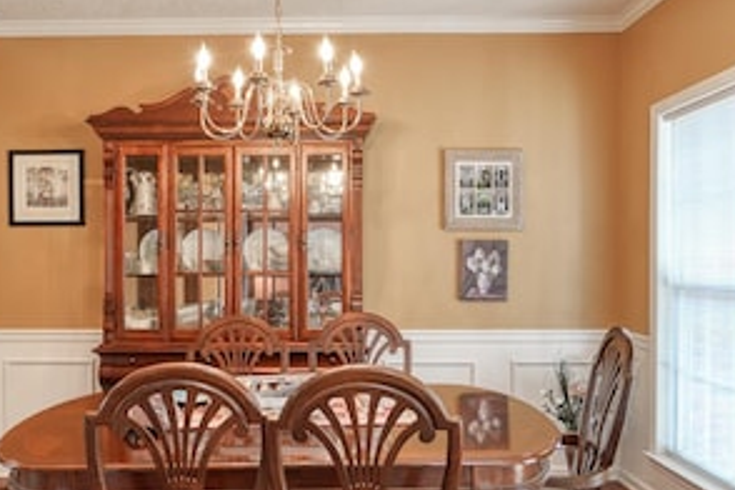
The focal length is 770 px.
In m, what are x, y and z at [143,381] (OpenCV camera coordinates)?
(-0.51, 0.31, 1.68)

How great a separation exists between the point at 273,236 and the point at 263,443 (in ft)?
7.82

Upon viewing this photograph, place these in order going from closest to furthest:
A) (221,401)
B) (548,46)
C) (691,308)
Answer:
1. (221,401)
2. (691,308)
3. (548,46)

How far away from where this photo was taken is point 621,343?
2.59 metres

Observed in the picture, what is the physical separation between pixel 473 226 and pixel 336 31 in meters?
1.36

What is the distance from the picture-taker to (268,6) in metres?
4.16

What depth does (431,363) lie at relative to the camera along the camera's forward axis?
4.46 meters

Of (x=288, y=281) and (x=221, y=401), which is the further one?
(x=288, y=281)

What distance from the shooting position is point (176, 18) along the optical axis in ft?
14.2

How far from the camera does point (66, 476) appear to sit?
186cm

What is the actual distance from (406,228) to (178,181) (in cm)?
132

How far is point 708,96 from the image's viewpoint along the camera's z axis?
11.9 feet

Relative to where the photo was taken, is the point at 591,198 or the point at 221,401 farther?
the point at 591,198

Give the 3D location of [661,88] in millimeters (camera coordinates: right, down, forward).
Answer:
(1440, -771, 4087)

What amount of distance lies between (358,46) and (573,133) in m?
1.32

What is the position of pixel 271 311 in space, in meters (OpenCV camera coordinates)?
(-0.53, 0.36, 4.08)

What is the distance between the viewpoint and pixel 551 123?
458 centimetres

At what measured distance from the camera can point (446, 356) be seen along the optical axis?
14.6ft

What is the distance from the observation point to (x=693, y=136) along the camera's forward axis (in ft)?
12.8

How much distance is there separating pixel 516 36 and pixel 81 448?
3466 mm

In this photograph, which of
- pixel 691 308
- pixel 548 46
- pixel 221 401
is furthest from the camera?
pixel 548 46

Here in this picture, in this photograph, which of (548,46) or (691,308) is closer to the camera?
(691,308)

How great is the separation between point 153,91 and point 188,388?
3.06m
